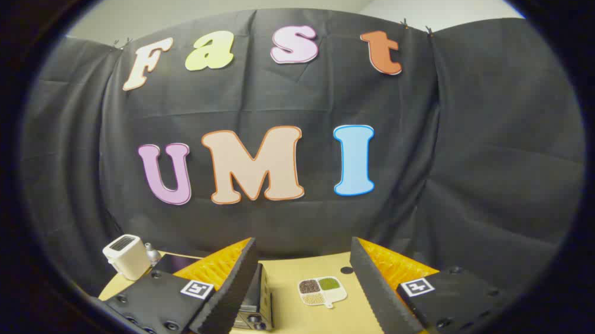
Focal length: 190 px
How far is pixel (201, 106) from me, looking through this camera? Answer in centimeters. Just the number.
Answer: 65
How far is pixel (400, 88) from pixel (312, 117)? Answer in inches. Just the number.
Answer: 17
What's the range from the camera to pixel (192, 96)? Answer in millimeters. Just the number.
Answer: 641
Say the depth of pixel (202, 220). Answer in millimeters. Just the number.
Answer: 733
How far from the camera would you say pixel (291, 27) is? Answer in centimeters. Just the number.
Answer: 62
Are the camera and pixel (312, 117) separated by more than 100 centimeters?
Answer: no
